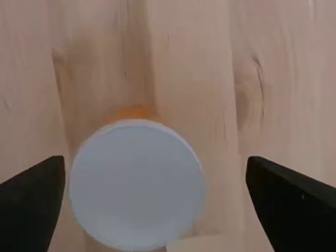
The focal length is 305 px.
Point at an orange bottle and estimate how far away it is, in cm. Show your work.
Location: (136, 183)
Edge pixels: (68, 185), (205, 185)
Span in the image = 205 - 68 = 137 px
Real span ~ 4.4 cm
Depth = focal length * real span / span in the image = 305 * 4.4 / 137 = 9.8 cm
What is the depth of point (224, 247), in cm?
17.4
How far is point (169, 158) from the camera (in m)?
0.097
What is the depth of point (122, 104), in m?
0.158
